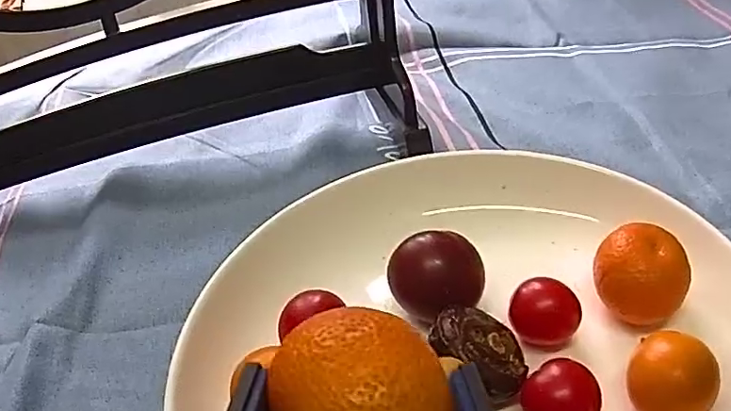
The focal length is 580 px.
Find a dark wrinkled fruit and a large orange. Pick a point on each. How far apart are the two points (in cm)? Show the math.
Dark wrinkled fruit: at (467, 334), depth ≈ 21.0 cm
Large orange: at (363, 410), depth ≈ 9.7 cm
Offset in the image plane ≈ 4.0 cm
Depth offset = 21.0 - 9.7 = 11.3 cm
Total distance = √(offset in the image plane² + depth offset²) = √(4.0² + 11.3²) = 12.0 cm
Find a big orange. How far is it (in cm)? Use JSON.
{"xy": [672, 368], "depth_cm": 18.4}
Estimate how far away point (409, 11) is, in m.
0.54
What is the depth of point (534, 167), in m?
0.29
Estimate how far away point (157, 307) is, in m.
0.29
